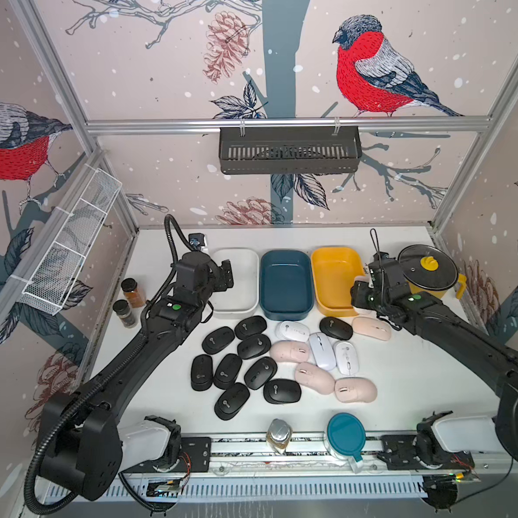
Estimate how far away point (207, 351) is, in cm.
90.0
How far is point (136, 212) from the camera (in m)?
1.225
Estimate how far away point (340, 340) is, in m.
0.926
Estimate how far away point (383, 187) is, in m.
1.158
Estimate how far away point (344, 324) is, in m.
0.952
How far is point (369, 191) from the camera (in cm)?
117.3
